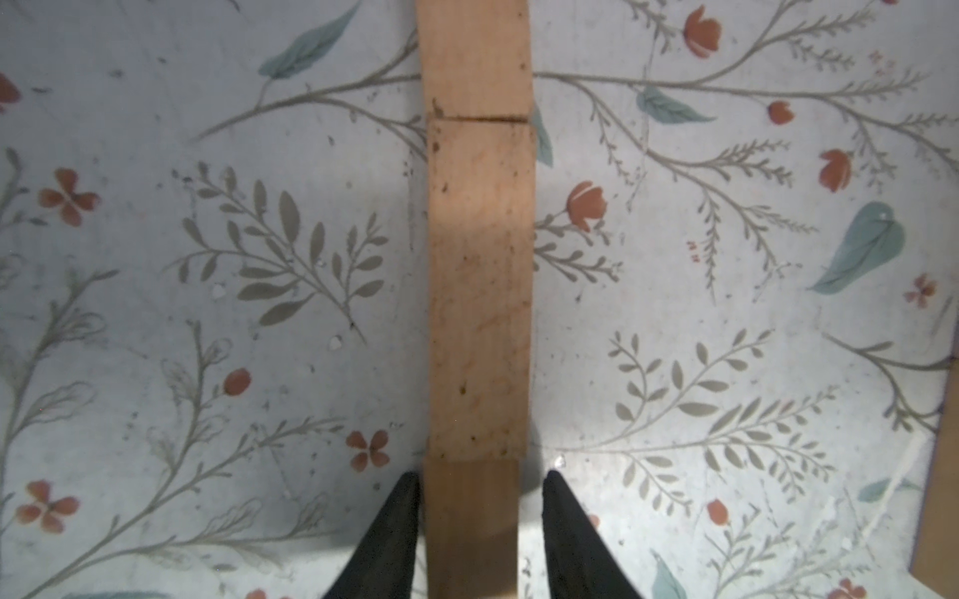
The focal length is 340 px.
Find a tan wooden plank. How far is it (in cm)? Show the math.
Pixel: (474, 34)
Opposite edges: (420, 59), (530, 59)
Size in the image = 530 − 420 = 110 px
Real size ≈ 2.4 cm
Distance = focal length × real size / size in the image = 340 × 2.4 / 110 = 7.4 cm
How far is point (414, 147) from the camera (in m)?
0.085
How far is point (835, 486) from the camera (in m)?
0.110
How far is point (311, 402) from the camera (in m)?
0.090
